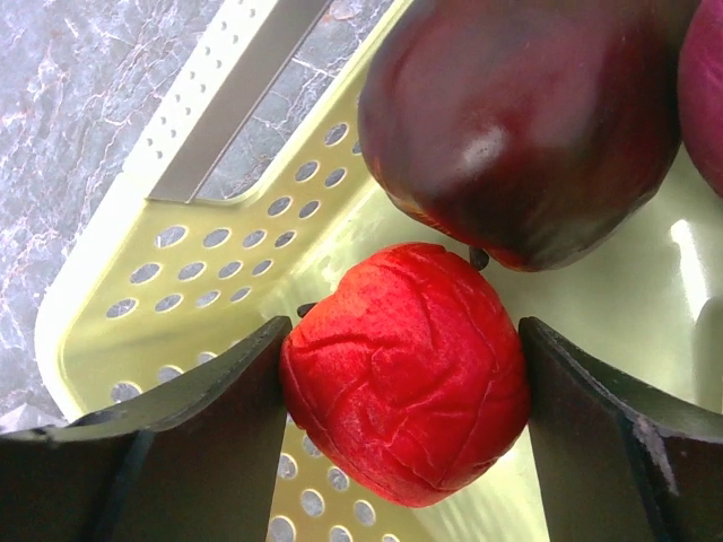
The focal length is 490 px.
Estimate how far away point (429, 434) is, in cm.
10.5
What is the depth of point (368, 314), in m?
0.110
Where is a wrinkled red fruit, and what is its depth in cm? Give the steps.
Position in the image: (403, 364)
Endpoints: (332, 461), (494, 291)
Size in the image = √((494 − 332)² + (461 − 291)²) = 235 px
Physical size ≈ 5.6 cm
Depth = focal length × physical size / size in the image = 490 × 5.6 / 235 = 11.7 cm
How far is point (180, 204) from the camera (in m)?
0.123
